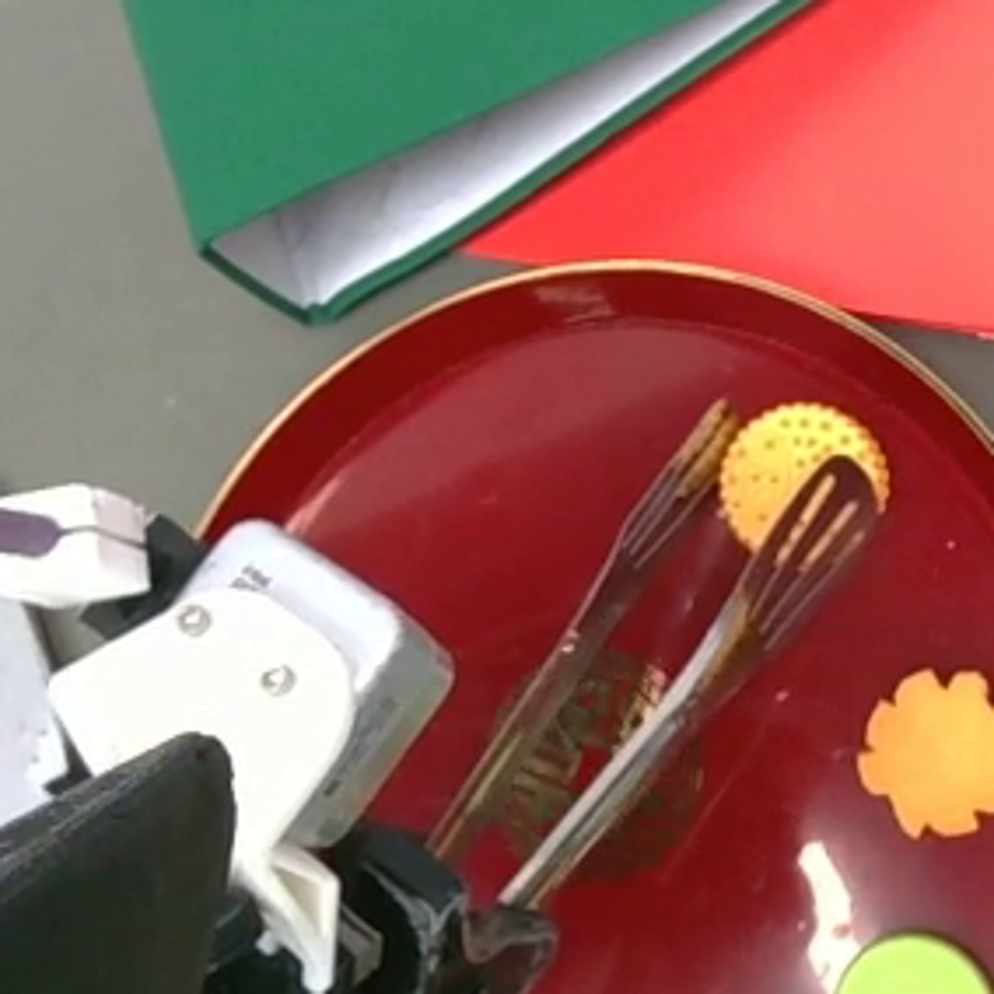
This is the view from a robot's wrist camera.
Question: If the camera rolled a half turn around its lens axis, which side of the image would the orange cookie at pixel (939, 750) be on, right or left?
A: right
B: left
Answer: B: left

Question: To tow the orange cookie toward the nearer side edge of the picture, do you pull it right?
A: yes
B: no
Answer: A: yes

